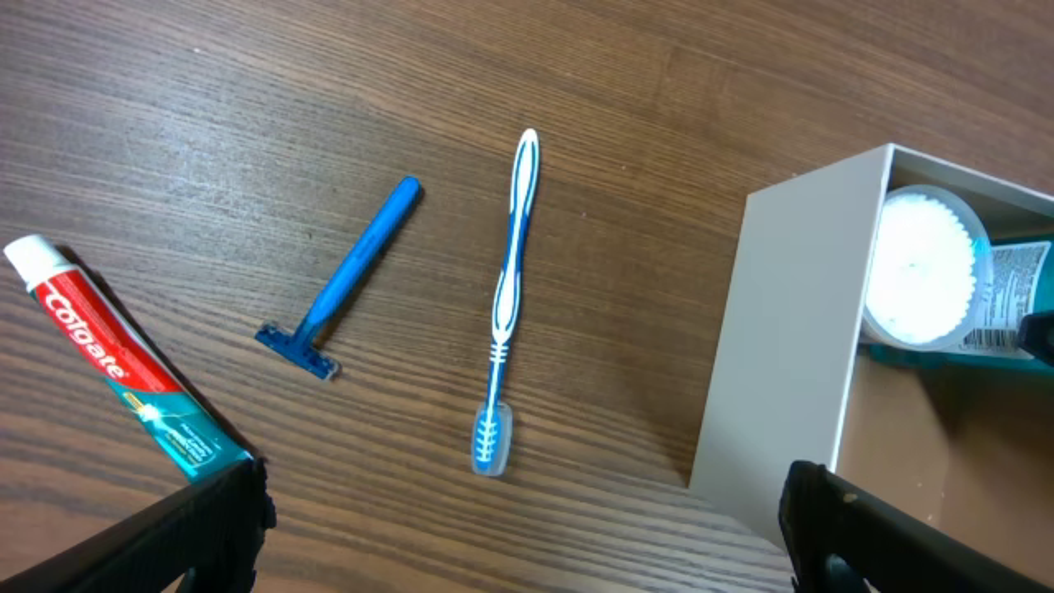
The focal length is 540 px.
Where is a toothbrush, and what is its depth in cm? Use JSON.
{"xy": [506, 297], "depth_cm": 28.7}
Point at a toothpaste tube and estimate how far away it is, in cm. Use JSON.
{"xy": [125, 379], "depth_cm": 24.4}
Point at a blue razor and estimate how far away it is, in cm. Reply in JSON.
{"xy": [351, 267], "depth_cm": 26.6}
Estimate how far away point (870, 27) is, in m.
0.349
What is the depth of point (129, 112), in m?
0.263
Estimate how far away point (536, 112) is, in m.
0.303
